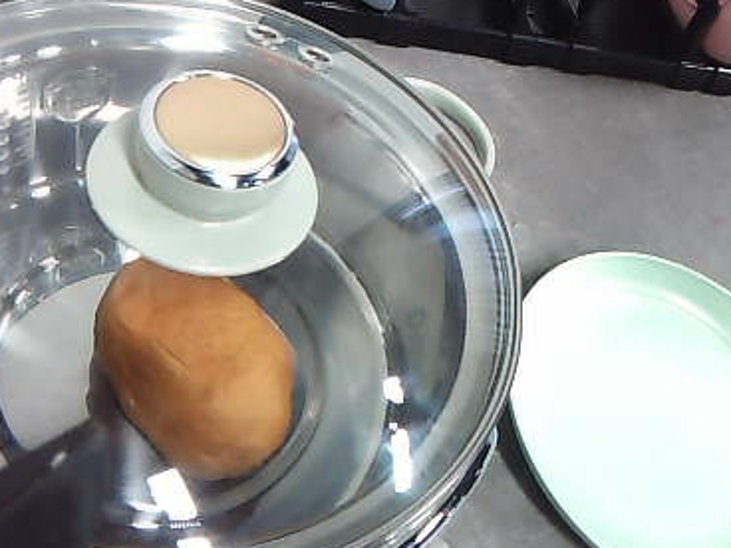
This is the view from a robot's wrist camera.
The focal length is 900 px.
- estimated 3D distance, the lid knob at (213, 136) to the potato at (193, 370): 100 mm.
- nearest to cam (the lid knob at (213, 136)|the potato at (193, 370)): The lid knob.
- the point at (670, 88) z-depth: 693 mm.
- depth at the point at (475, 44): 635 mm.
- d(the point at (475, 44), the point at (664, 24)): 192 mm.
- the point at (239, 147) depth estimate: 270 mm.
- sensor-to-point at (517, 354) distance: 334 mm.
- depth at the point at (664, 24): 719 mm.
